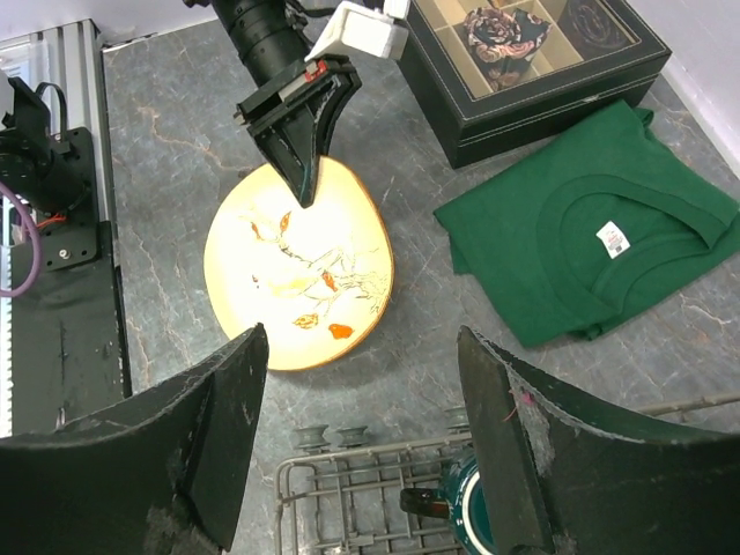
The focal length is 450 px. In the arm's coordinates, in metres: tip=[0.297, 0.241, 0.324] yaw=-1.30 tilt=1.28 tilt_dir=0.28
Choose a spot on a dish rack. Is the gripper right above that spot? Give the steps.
Dish rack: pixel (338, 494)
Spot straight below the gripper: (377, 429)
Offset right in the picture ≈ -0.036 m
Offset up in the picture ≈ -0.056 m
Picture right, in the arm's axes = (cos(yaw), sin(yaw)) = (cos(-1.30), sin(-1.30)) = (0.267, -0.964)
Picture up, in the arm's axes = (-sin(yaw), cos(yaw)) = (0.964, 0.267)
Move = offset right * picture right + offset up * picture up = -0.036 * (0.267, -0.964) + (-0.056) * (0.964, 0.267) = (-0.064, 0.020) m
Target = tip + move = (0.297, 0.241) + (-0.064, 0.020) = (0.233, 0.261) m
Length of the move = sqrt((-0.064)^2 + 0.020^2) = 0.067 m
Lined up (within 0.02 m)? 0.067 >= 0.02, so no
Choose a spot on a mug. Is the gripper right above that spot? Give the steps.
Mug: pixel (458, 502)
Spot straight below the gripper: (377, 429)
Offset right in the picture ≈ 0.058 m
Offset up in the picture ≈ -0.059 m
Picture right, in the arm's axes = (cos(yaw), sin(yaw)) = (cos(-1.30), sin(-1.30)) = (0.267, -0.964)
Picture up, in the arm's axes = (-sin(yaw), cos(yaw)) = (0.964, 0.267)
Move = offset right * picture right + offset up * picture up = 0.058 * (0.267, -0.964) + (-0.059) * (0.964, 0.267) = (-0.041, -0.072) m
Target = tip + move = (0.297, 0.241) + (-0.041, -0.072) = (0.256, 0.169) m
Length of the move = sqrt((-0.041)^2 + (-0.072)^2) = 0.083 m
Lined up (within 0.02 m)? 0.083 >= 0.02, so no
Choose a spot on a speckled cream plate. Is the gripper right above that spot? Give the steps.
Speckled cream plate: pixel (306, 272)
Spot straight below the gripper: (377, 429)
Offset right in the picture ≈ -0.064 m
Offset up in the picture ≈ 0.138 m
Picture right, in the arm's axes = (cos(yaw), sin(yaw)) = (cos(-1.30), sin(-1.30)) = (0.267, -0.964)
Picture up, in the arm's axes = (-sin(yaw), cos(yaw)) = (0.964, 0.267)
Move = offset right * picture right + offset up * picture up = -0.064 * (0.267, -0.964) + 0.138 * (0.964, 0.267) = (0.116, 0.099) m
Target = tip + move = (0.297, 0.241) + (0.116, 0.099) = (0.413, 0.340) m
Length of the move = sqrt(0.116^2 + 0.099^2) = 0.153 m
Lined up (within 0.02 m)? 0.153 >= 0.02, so no
